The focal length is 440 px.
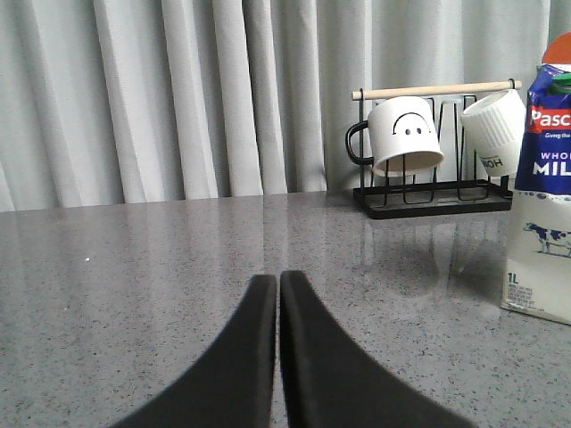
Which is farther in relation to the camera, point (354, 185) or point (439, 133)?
point (354, 185)

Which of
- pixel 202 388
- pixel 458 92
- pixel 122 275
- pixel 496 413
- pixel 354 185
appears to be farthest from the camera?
pixel 354 185

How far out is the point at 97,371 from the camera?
331mm

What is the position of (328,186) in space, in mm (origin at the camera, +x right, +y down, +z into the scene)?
(81, -14, 823)

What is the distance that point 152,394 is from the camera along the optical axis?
0.302 meters

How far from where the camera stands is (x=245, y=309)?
93mm

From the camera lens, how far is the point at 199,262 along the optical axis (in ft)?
1.680

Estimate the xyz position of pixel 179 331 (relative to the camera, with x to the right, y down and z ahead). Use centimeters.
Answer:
(-9.1, 11.7, 37.5)

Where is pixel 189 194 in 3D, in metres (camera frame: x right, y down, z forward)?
(-0.174, 0.001, 0.788)

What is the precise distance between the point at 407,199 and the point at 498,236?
0.171 m

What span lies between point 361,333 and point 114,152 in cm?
58.4

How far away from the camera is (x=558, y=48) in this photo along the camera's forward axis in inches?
13.32

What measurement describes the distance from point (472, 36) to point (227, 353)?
0.814 meters

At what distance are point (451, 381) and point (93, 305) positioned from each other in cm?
32.7

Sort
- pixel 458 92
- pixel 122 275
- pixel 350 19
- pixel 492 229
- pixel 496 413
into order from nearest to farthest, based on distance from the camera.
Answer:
pixel 496 413 < pixel 122 275 < pixel 492 229 < pixel 458 92 < pixel 350 19

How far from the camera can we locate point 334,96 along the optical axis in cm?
77.6

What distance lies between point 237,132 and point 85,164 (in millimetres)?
272

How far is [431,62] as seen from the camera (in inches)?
28.87

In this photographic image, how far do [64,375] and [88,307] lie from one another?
0.104 meters

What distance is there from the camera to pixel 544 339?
33.6 centimetres

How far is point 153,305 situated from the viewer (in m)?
0.420

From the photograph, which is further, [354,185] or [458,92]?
[354,185]

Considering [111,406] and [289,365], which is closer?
[289,365]
